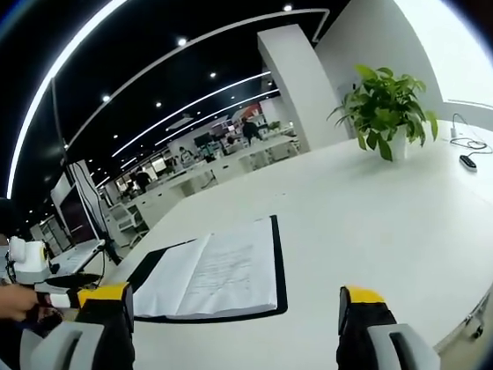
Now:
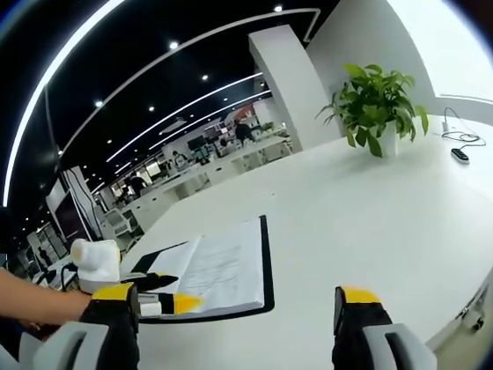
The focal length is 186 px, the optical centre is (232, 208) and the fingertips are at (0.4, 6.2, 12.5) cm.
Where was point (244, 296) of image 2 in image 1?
[257, 297]
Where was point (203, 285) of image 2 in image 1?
[214, 285]
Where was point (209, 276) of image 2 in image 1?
[221, 276]
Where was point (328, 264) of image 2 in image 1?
[340, 266]
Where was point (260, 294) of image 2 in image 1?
[273, 296]
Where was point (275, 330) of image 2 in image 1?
[288, 333]
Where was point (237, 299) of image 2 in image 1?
[250, 300]
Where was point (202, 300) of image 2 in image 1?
[213, 301]
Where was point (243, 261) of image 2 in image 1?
[255, 261]
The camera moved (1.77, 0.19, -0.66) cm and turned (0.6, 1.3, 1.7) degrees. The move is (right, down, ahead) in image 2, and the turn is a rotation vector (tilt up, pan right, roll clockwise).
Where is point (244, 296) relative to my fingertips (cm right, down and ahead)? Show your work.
In image 1: (257, 297)
Lens distortion: too large to triangulate
Depth by eye ~ 26.9 cm
Right of the camera ~ 1.9 cm
Down from the camera ~ 13.8 cm
From the fingertips = (right, down, depth) - fingertips = (1.9, 13.8, 26.9) - (0.4, 6.2, 12.5) = (1.5, 7.6, 14.4) cm
If I closed now, would that point be between the fingertips? no
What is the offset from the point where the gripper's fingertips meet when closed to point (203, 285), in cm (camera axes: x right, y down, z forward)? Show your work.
In image 1: (214, 285)
Lens distortion: small
With the camera's turn undone = (214, 285) rotated by (-0.6, -1.3, -1.7) degrees = (212, 288)
Parallax in x = 212 - 203 = 9 px, too small to triangulate
Depth by eye ~ 33.7 cm
Right of the camera ~ -5.7 cm
Down from the camera ~ 15.1 cm
From the fingertips = (right, down, depth) - fingertips = (-5.7, 15.1, 33.7) - (0.4, 6.2, 12.5) = (-6.1, 8.9, 21.2) cm
If I closed now, would that point be between the fingertips? no
